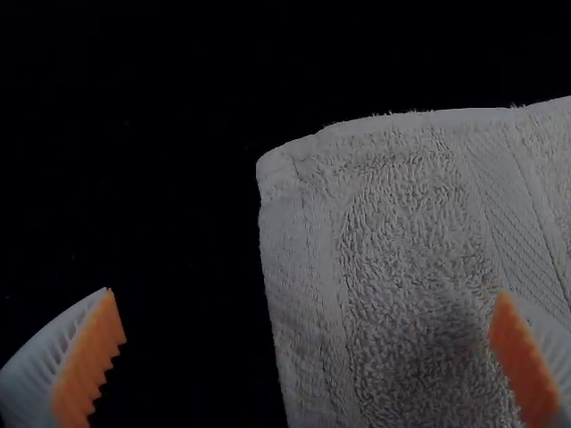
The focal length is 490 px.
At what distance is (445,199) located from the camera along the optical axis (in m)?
0.133

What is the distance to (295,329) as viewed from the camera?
12.0 centimetres

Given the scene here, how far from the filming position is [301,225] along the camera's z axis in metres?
0.129

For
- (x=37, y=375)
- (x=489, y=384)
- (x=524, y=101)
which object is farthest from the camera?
(x=524, y=101)

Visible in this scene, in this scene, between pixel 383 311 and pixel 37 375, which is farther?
pixel 383 311

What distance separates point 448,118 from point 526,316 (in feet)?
0.224

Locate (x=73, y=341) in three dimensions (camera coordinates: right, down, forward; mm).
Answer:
(-53, 27, 96)

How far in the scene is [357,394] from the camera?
0.114m

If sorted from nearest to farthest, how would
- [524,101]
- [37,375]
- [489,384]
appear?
[37,375]
[489,384]
[524,101]

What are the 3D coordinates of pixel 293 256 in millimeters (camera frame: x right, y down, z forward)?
(-4, 9, 126)

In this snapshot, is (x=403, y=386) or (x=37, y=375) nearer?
(x=37, y=375)

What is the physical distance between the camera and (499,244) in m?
0.128

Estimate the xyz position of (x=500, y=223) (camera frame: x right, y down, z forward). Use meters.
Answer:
(0.054, 0.000, 0.130)

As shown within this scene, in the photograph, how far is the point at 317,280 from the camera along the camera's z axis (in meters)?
0.124

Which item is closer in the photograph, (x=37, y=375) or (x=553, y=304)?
(x=37, y=375)

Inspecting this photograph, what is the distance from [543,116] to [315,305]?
9.9 centimetres

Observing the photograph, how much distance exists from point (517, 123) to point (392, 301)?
7.4cm

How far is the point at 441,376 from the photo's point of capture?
4.55 inches

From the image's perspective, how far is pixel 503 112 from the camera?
0.146 metres

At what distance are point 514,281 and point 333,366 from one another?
5.4 cm

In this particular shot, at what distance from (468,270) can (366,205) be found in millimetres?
33

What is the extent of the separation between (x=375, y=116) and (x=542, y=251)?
0.212ft

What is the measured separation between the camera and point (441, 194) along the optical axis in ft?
0.437
